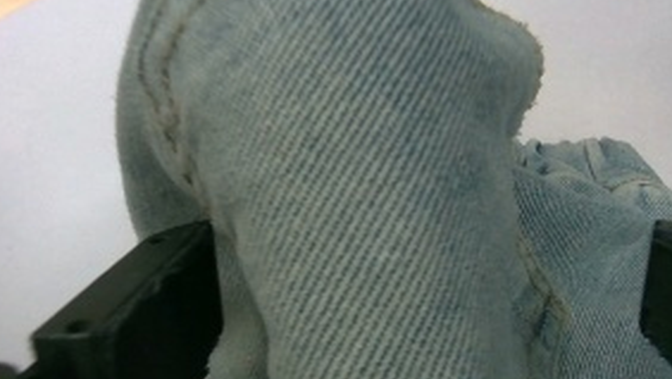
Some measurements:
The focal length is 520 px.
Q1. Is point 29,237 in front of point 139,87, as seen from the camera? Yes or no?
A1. No

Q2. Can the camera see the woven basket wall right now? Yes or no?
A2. No

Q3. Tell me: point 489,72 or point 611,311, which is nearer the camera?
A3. Point 489,72

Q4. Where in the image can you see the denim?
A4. 363,184

